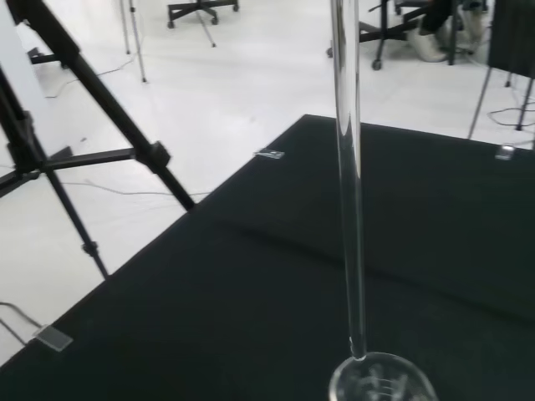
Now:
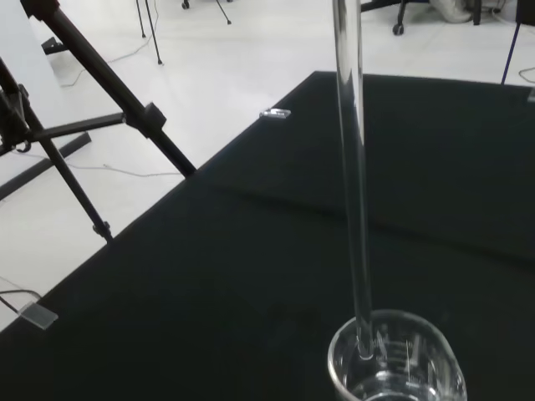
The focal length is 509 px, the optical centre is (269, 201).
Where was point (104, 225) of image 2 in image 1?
[92, 245]
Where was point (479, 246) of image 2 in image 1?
[453, 292]
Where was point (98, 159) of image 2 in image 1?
[79, 174]
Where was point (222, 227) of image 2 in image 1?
[223, 262]
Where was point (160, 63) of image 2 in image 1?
[145, 81]
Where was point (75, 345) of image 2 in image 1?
[89, 369]
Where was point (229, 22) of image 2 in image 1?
[214, 45]
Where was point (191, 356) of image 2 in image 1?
[197, 383]
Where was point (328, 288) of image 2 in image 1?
[321, 325]
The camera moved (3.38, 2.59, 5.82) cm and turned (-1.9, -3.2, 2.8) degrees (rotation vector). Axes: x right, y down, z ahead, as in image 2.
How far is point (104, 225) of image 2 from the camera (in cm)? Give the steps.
In image 1: (92, 245)
Lens distortion: small
With the camera's turn undone = (92, 245) rotated by (1.9, 3.2, -2.8) degrees = (126, 235)
Parallax in x = 126 − 104 = 22 px
Pixels from centre = 126 − 269 = -143 px
Depth = (focal length × move right − pixels from centre × move ahead) ÷ parallax = (509 × 3.38 − (-143) × 5.82) ÷ 22 = (1720.42 − (-832.26)) ÷ 22 = 2552.68 ÷ 22 = 116.0 cm
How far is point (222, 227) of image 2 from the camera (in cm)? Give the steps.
In image 1: (223, 262)
Lens distortion: small
With the camera's turn undone = (223, 262) rotated by (1.9, 3.2, -2.8) degrees = (254, 246)
Parallax in x = 254 − 222 = 32 px
Pixels from centre = 254 − 269 = -15 px
Depth = (focal length × move right − pixels from centre × move ahead) ÷ parallax = (509 × 3.38 − (-15) × 5.82) ÷ 32 = (1720.42 − (-87.3)) ÷ 32 = 1807.72 ÷ 32 = 56.5 cm
